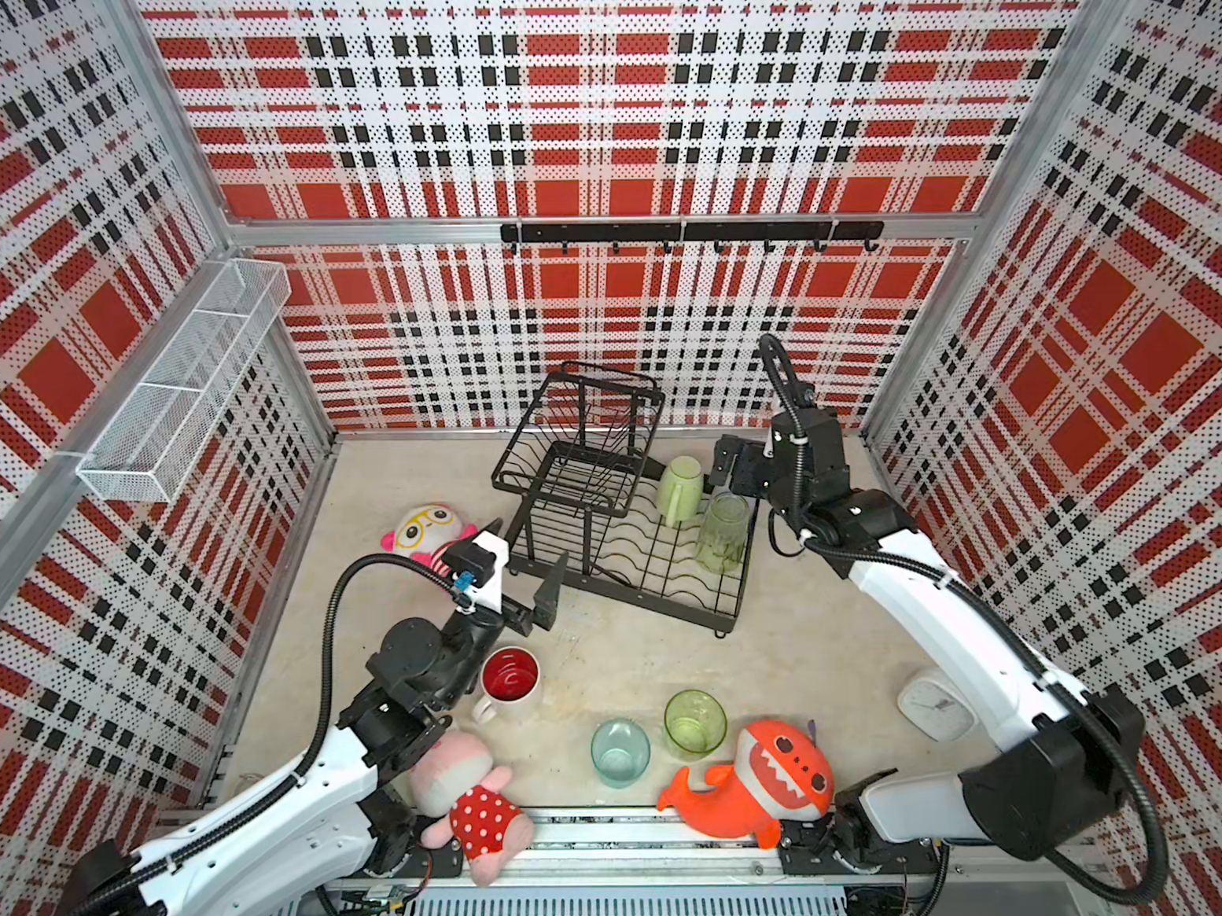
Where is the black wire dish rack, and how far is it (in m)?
(587, 516), 0.823 m
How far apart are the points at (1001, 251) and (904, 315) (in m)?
0.175
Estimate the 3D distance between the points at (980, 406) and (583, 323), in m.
0.692
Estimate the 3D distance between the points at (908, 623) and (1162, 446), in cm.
43.9
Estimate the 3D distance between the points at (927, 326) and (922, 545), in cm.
69.9
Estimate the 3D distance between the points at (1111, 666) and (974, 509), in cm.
30.6
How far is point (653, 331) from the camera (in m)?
1.103
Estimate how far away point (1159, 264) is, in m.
0.652
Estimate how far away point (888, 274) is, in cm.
98.8
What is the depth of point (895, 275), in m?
0.995
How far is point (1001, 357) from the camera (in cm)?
89.4
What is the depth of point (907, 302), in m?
1.035
